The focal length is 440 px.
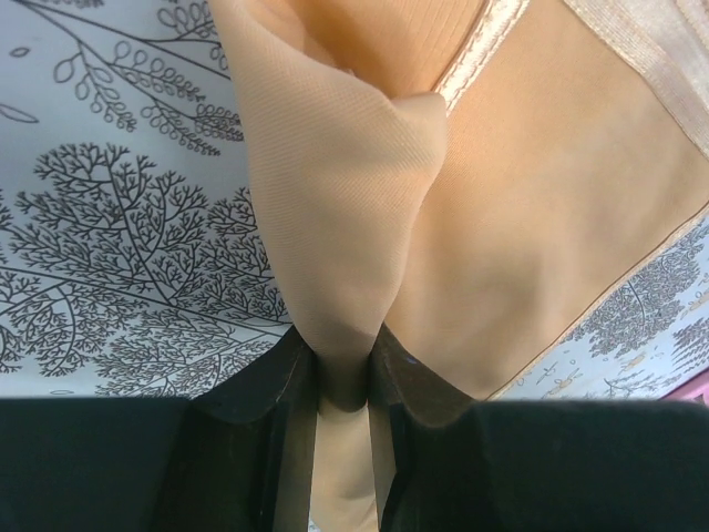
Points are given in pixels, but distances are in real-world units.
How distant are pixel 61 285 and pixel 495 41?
0.124 metres

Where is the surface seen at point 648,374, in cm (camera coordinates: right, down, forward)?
(22.8, 7.8, 32.3)

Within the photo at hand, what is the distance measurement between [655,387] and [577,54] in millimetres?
341

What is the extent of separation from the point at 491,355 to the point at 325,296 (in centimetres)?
13.1

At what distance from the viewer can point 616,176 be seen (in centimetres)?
15.5

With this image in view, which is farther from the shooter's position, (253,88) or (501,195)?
(501,195)

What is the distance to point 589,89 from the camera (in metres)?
0.124

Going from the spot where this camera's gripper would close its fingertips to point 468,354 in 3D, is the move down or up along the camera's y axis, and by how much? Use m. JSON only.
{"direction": "down", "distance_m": 0.022}

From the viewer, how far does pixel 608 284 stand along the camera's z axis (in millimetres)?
205

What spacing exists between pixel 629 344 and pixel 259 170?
26.8 cm

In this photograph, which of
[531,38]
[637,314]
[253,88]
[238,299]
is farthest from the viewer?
[637,314]

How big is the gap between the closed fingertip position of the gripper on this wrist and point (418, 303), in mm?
33

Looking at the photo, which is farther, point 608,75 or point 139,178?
point 608,75

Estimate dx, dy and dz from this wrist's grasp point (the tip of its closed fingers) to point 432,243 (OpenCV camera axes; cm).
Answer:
(3.0, -2.7, -0.4)

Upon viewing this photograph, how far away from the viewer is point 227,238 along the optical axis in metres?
0.118

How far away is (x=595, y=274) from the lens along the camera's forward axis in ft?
0.641

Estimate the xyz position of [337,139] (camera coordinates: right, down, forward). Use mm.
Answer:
(-2, -27, 90)

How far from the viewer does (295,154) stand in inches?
3.65

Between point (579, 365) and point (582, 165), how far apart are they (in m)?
0.163

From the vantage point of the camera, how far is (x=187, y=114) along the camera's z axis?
3.65 inches

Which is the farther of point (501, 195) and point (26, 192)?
point (501, 195)

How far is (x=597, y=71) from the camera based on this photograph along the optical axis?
0.121 metres

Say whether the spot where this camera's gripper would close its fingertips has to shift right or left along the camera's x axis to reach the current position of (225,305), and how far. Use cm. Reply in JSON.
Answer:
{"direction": "left", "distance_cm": 3.6}

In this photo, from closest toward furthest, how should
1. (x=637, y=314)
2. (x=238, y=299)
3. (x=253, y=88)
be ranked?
(x=253, y=88), (x=238, y=299), (x=637, y=314)

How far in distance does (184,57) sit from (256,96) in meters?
0.016

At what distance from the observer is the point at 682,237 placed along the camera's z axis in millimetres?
200

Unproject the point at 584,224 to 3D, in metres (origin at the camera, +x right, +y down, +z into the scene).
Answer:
(0.093, -0.018, 0.167)
